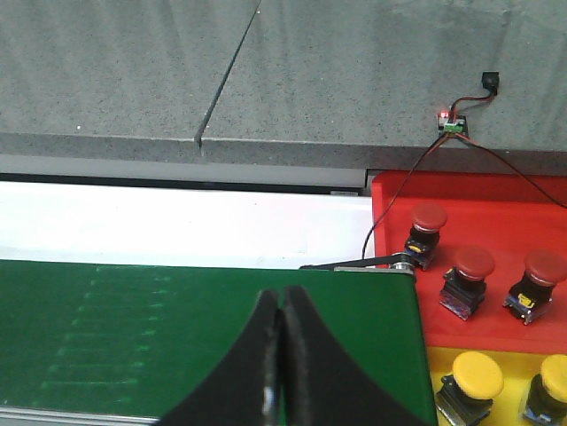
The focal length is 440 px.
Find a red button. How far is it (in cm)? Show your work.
Position in the image: (428, 215)
Edge pixels: (411, 216), (446, 216)
Apparent size = 446 − 411 = 35 px
Real size ≈ 3.7 cm
Depth = focal length × real size ÷ apparent size = 440 × 3.7 ÷ 35 = 46.5 cm
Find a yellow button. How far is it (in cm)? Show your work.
Position in the image: (477, 373)
Edge pixels: (454, 375), (501, 375)
Apparent size = 501 − 454 = 47 px
Real size ≈ 3.6 cm
Depth = focal length × real size ÷ apparent size = 440 × 3.6 ÷ 47 = 33.7 cm
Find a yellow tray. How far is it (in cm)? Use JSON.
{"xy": [520, 367], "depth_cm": 41.0}
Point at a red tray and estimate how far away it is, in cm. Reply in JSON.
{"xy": [497, 213], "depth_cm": 57.2}
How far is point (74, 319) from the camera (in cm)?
41.1
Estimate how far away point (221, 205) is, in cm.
61.8
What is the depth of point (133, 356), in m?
0.380
